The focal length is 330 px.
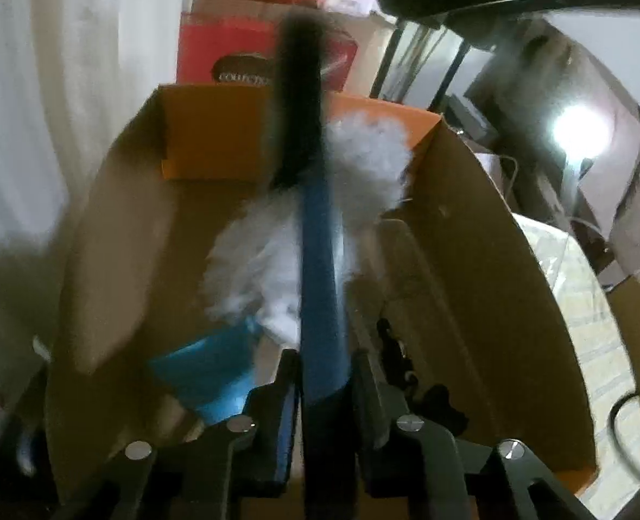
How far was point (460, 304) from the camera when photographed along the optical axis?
0.823 ft

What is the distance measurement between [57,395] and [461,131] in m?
1.116

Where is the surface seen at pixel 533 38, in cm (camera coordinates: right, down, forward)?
(69.9, -74.5, 75.5)

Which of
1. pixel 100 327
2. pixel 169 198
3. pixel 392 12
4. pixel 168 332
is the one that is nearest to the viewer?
pixel 100 327

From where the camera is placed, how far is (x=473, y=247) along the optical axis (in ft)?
0.796

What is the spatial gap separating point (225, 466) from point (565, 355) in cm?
19.7

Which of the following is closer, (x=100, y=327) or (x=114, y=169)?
(x=100, y=327)

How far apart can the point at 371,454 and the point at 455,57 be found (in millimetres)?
1052

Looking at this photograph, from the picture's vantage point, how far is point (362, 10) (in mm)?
520

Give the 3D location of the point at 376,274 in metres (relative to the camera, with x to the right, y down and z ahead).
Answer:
(0.045, 0.011, 0.262)

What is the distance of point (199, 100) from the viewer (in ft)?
0.700

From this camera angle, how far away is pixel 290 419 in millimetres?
82

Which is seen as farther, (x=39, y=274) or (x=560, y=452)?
(x=39, y=274)

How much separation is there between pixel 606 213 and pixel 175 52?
1.373 metres

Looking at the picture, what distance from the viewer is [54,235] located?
26.5 centimetres

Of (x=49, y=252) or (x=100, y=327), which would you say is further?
(x=49, y=252)

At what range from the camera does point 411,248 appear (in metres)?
0.289

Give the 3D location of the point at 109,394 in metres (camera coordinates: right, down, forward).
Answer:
(-0.102, 0.063, 0.128)

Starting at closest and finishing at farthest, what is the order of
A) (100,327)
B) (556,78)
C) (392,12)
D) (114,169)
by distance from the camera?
(100,327), (114,169), (392,12), (556,78)

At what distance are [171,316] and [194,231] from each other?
0.072m

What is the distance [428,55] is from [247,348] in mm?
1100

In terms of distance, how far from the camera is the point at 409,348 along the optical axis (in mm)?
231

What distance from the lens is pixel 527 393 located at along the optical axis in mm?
179
